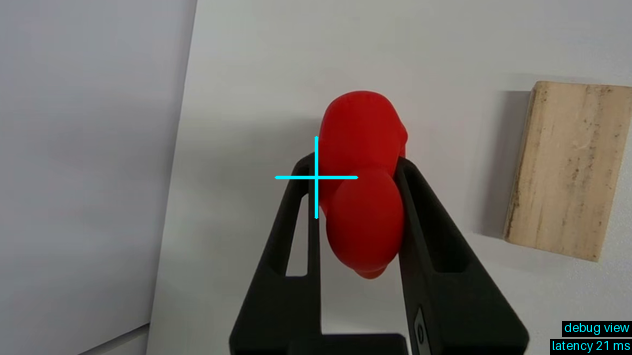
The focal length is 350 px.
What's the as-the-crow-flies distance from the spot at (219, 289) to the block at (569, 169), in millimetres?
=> 185 millimeters
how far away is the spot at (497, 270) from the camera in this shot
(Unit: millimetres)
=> 143 millimeters
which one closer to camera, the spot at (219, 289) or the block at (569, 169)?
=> the block at (569, 169)
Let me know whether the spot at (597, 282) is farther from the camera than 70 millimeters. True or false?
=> true
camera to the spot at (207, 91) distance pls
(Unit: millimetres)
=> 212 millimeters
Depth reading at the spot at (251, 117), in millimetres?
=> 199 millimeters
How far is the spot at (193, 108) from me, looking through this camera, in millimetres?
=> 217 millimeters
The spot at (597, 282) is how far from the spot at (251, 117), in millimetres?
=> 177 millimeters
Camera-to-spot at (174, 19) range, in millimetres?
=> 209 millimeters
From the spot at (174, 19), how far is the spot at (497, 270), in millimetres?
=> 218 millimeters
